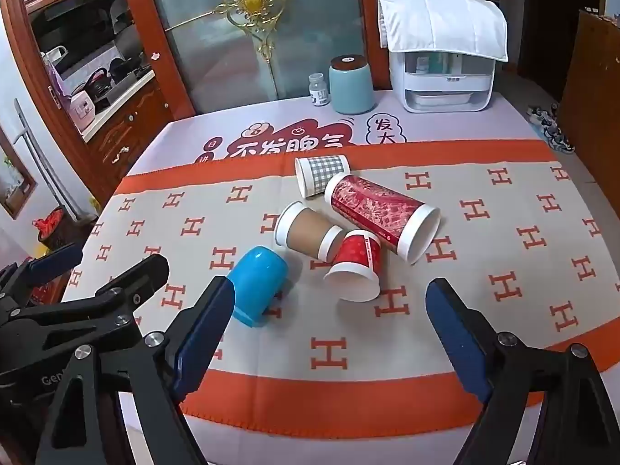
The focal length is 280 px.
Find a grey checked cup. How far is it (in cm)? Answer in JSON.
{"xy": [320, 173], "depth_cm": 48.0}
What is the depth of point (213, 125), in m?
0.794
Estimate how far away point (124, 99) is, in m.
1.354
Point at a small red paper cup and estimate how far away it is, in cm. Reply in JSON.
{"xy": [357, 266], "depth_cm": 33.8}
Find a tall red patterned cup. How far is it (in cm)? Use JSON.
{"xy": [382, 211], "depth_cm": 38.2}
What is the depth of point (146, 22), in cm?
59.3
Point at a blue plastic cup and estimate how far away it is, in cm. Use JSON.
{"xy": [256, 284], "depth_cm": 35.8}
